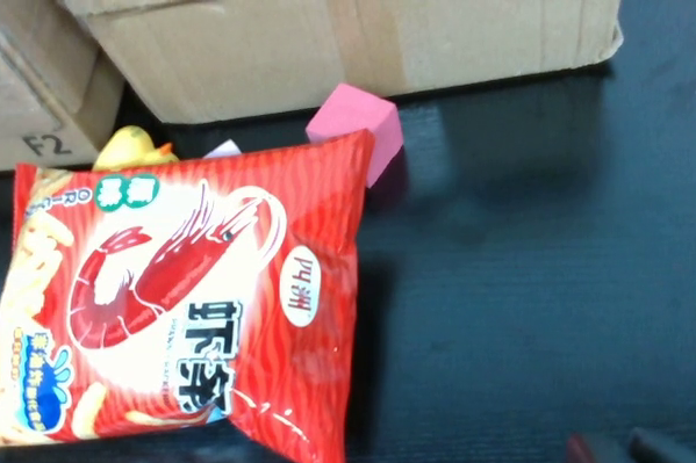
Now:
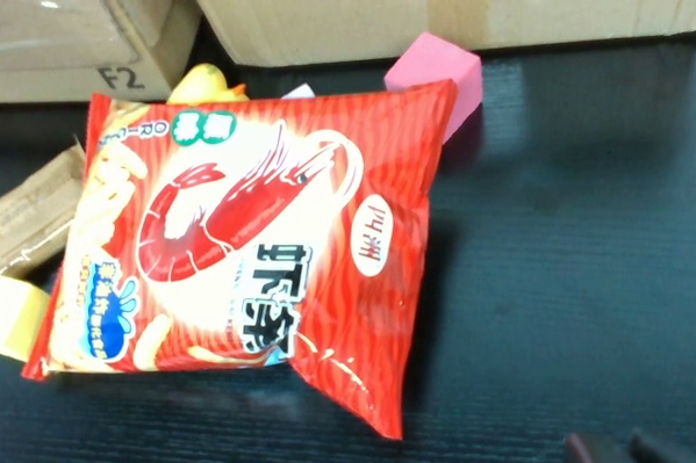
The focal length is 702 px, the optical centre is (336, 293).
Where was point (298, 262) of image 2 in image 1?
[229, 319]
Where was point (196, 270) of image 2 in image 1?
[129, 335]
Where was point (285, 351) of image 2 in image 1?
[222, 408]
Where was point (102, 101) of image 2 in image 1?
[28, 170]
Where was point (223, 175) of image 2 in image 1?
[149, 238]
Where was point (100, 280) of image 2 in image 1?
[33, 351]
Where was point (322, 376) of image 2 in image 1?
[262, 430]
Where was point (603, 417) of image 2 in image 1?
[541, 444]
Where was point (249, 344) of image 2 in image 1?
[186, 404]
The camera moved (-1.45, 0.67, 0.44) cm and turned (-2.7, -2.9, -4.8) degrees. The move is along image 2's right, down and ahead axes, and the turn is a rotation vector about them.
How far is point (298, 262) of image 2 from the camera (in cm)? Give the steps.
Same point in image 1: (229, 319)
Lens distortion: small
Without the rotation = (229, 319) rotated by (2.7, 2.9, 4.8) degrees = (265, 278)
Shift in x = 265 - 298 = -33 px
Pixels from centre = 265 - 336 = -71 px
Depth = (focal length * move right - pixels from centre * move ahead) / shift = (702 * (-1.45) - (-71) * 0.44) / (-33) = (-1017.9 - (-31.24)) / (-33) = -986.66 / (-33) = 29.9 cm
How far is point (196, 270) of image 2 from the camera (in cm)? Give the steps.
Same point in image 1: (129, 335)
Lens distortion: small
Without the rotation = (129, 335) rotated by (2.7, 2.9, 4.8) degrees = (166, 286)
Shift in x = 166 - 196 = -30 px
Pixels from centre = 166 - 336 = -170 px
Depth = (focal length * move right - pixels from centre * move ahead) / shift = (702 * (-1.45) - (-170) * 0.44) / (-30) = (-1017.9 - (-74.8)) / (-30) = -943.1 / (-30) = 31.4 cm
